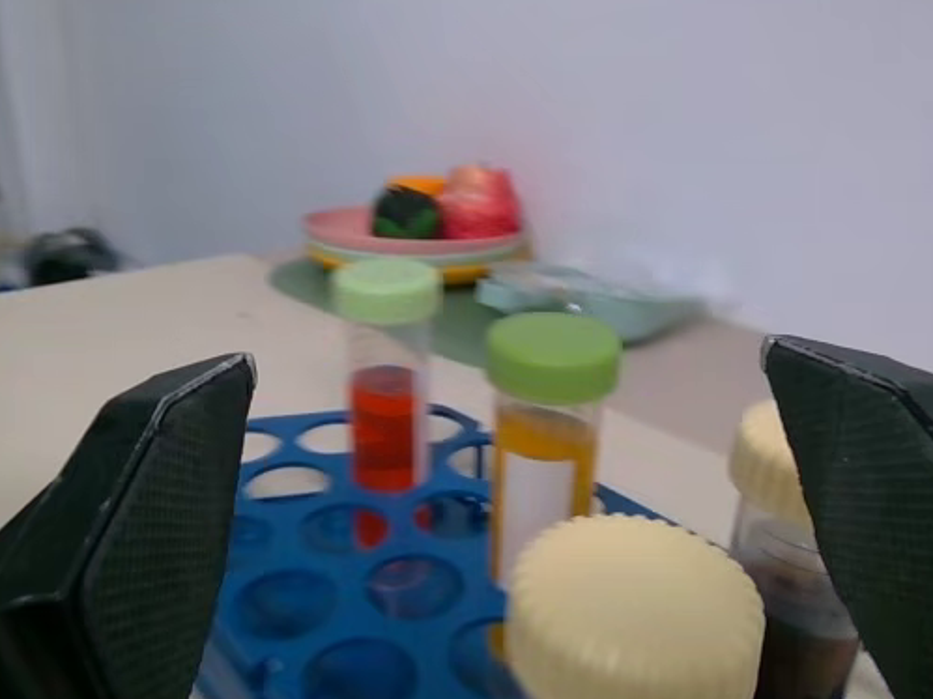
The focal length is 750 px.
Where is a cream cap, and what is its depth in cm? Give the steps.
Location: (636, 621)
Endpoints: (508, 614), (760, 650)
Apparent span = sqrt((760 - 508)**2 + (650 - 614)**2) = 255 px
Physical span ~ 3.4 cm
Distance = focal length * physical span / apparent span = 750 * 3.4 / 255 = 10.0 cm
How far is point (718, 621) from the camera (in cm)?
9.8
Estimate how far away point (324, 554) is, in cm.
22.3
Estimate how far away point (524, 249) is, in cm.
66.3
